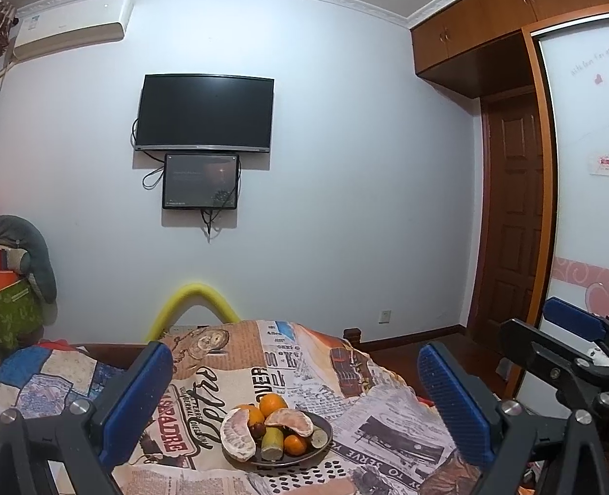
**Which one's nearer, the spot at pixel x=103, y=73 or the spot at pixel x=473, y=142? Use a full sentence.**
Out of the spot at pixel x=103, y=73 and the spot at pixel x=473, y=142, closest to the camera is the spot at pixel x=103, y=73.

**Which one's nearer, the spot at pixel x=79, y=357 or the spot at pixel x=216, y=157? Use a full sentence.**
Out of the spot at pixel x=79, y=357 and the spot at pixel x=216, y=157, closest to the camera is the spot at pixel x=79, y=357.

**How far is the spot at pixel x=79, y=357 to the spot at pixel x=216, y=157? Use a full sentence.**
The distance separating the spot at pixel x=79, y=357 and the spot at pixel x=216, y=157 is roughly 1.13 meters.

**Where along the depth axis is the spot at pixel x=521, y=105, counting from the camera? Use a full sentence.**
The distance from the camera to the spot at pixel x=521, y=105 is 1.60 meters.

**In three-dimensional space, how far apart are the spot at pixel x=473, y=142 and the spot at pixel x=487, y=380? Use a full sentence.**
From the spot at pixel x=473, y=142 to the spot at pixel x=487, y=380 it is 1.86 meters.

